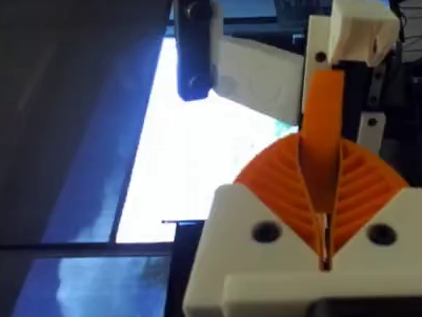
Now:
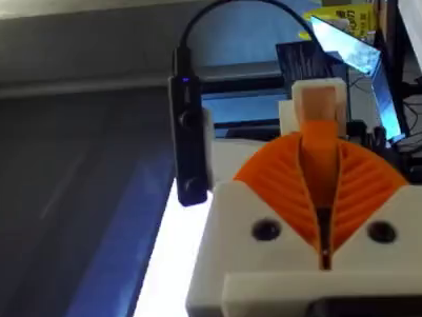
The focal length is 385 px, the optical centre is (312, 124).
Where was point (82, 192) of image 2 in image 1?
[59, 86]
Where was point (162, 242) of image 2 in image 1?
[146, 138]
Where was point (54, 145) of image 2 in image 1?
[21, 36]
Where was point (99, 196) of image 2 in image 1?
[77, 91]
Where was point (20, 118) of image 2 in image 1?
out of view
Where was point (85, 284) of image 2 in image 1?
[73, 176]
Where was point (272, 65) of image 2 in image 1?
out of view
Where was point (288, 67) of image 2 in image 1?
out of view
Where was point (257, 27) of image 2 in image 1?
out of view
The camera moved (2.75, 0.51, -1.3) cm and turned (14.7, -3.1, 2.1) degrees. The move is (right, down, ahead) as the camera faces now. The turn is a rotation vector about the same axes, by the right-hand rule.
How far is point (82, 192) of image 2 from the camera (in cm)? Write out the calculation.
Match in image 1: (59, 86)
Lens distortion: small
With the camera's turn undone = (59, 86) rotated by (-14.7, 3.1, -2.1) degrees = (86, 194)
Parallax in x = 86 − 82 = 4 px, too small to triangulate
Depth ≈ 199.5 cm
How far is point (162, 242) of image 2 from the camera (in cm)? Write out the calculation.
Match in image 1: (146, 138)
Lens distortion: small
With the camera's turn undone = (146, 138) rotated by (-14.7, 3.1, -2.1) degrees = (166, 245)
Parallax in x = 166 − 162 = 4 px, too small to triangulate
Depth ≈ 184.0 cm
